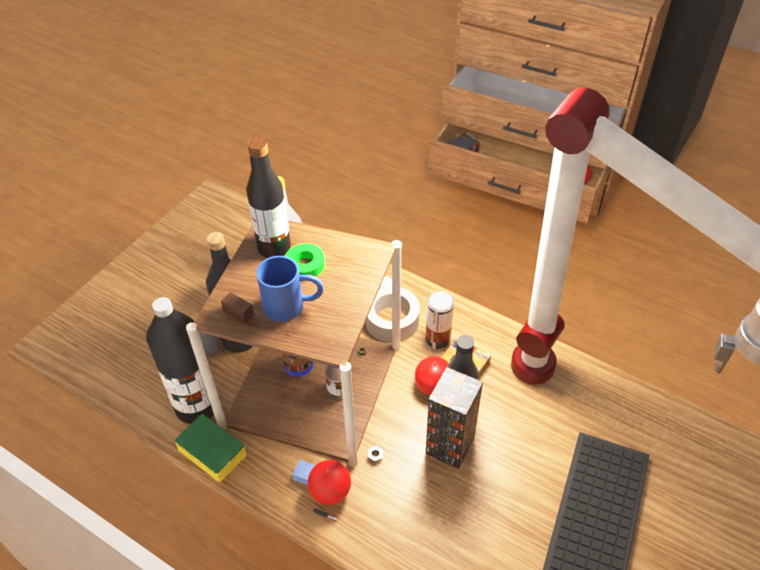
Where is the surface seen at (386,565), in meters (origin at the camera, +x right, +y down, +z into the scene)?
(0.011, 0.475, 1.337)

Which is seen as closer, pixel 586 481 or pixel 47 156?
pixel 586 481

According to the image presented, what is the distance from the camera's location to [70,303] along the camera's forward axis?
172.3 cm

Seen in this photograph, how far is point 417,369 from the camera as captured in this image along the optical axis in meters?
1.531

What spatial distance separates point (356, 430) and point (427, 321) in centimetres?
25.8

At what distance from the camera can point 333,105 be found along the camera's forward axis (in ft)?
10.592

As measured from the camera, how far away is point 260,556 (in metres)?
2.008

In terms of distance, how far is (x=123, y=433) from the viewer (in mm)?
2246

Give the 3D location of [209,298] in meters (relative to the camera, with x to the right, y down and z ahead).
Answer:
(-0.285, 0.023, 1.319)

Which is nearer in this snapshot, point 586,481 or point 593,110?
point 593,110

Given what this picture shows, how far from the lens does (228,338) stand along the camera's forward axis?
1271 millimetres

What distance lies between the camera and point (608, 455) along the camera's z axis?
144.8 centimetres

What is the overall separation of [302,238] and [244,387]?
35.1 centimetres

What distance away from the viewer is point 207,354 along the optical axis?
62.88 inches

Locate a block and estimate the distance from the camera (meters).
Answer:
(237, 308), 1.268 meters

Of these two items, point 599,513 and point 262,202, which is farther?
point 599,513

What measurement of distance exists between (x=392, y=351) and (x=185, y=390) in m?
0.424

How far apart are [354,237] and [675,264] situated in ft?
5.268
